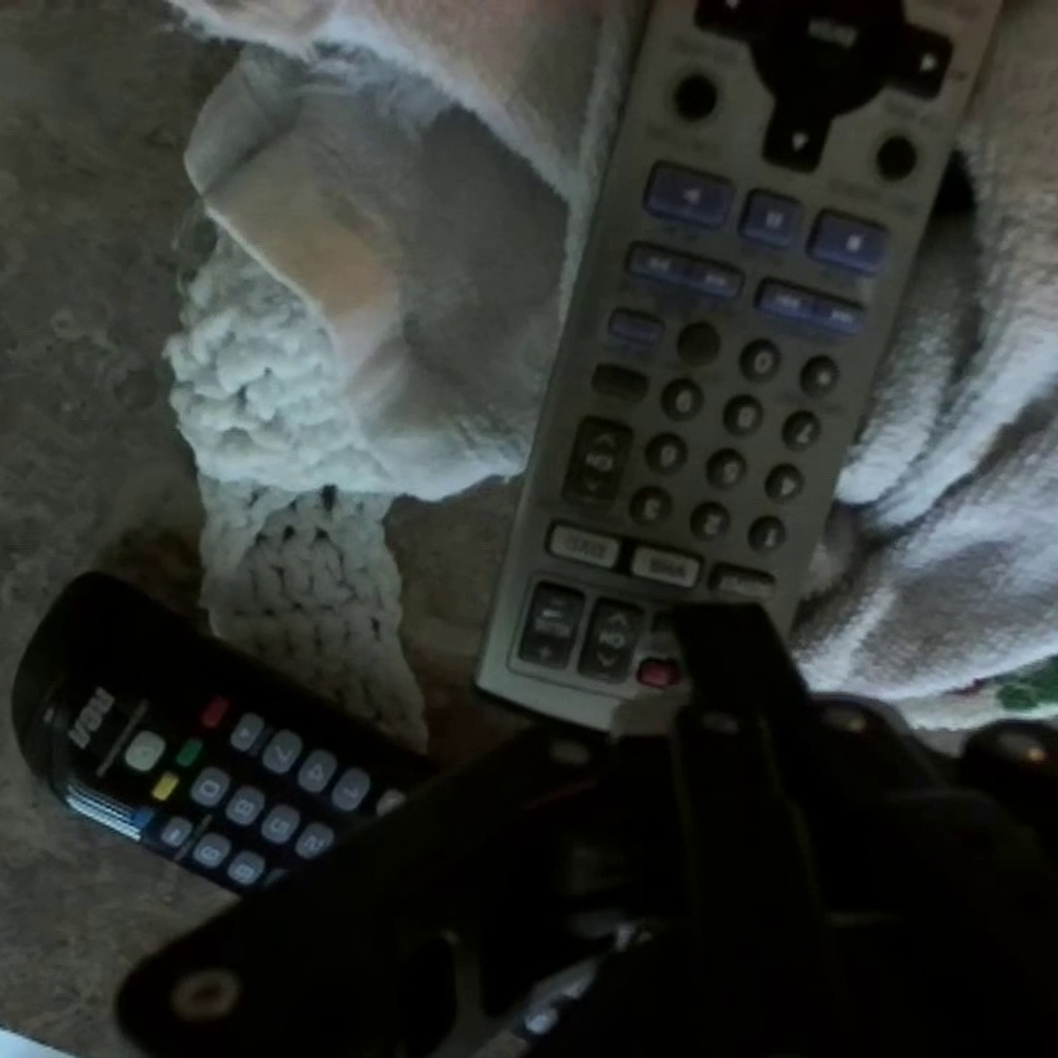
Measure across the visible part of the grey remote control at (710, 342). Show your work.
Real size ~ 4.9 cm
Opposite edges: (572, 305), (873, 387)
Apparent size = sqrt((873 - 572)**2 + (387 - 305)**2) = 312 px
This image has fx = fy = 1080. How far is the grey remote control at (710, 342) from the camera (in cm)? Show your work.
Distance = focal length * real size / apparent size = 1080 * 4.9 / 312 = 17.0 cm
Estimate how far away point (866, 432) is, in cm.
17.4
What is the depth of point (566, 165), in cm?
17.1
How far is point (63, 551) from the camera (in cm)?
24.1
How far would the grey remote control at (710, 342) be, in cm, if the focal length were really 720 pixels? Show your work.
Distance = focal length * real size / apparent size = 720 * 4.9 / 312 = 11.3 cm
